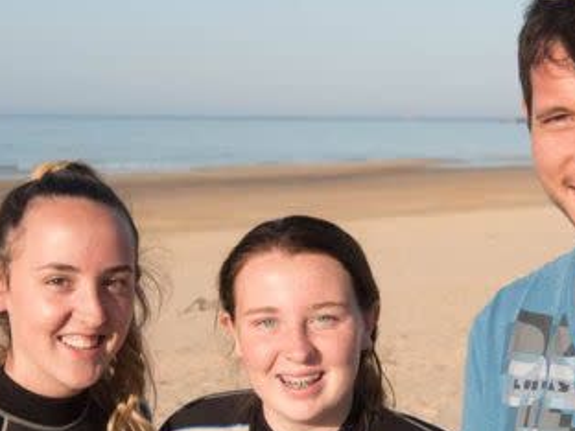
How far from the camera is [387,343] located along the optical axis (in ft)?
35.6

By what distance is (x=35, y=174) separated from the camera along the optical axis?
3762 mm

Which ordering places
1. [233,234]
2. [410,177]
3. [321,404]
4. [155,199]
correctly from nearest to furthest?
[321,404]
[233,234]
[155,199]
[410,177]

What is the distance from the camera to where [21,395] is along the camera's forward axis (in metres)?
3.35

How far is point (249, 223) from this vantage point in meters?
22.3

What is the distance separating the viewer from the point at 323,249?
3.41 meters

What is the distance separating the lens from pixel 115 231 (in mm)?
3433

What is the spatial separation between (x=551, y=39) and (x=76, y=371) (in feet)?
5.78

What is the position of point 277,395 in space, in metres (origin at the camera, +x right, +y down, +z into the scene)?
(-0.03, 0.52, 3.25)

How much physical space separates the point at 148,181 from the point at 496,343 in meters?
33.6

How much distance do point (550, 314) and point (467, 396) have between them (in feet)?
1.03

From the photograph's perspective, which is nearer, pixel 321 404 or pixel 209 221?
pixel 321 404

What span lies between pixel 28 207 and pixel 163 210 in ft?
71.7

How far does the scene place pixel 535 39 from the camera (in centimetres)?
232

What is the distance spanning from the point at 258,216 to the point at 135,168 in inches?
829

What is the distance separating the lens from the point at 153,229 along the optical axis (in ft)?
69.4

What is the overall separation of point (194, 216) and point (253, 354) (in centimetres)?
2082

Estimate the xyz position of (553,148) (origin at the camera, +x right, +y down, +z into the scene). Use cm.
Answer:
(57, -14, 234)

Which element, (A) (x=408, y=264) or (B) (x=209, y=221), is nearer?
(A) (x=408, y=264)

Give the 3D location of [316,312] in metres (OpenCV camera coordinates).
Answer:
(0.08, 0.29, 3.30)

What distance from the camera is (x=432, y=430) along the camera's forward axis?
340cm

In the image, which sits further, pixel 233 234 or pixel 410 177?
pixel 410 177

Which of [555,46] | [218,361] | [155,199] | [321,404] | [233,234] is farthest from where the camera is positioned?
[155,199]
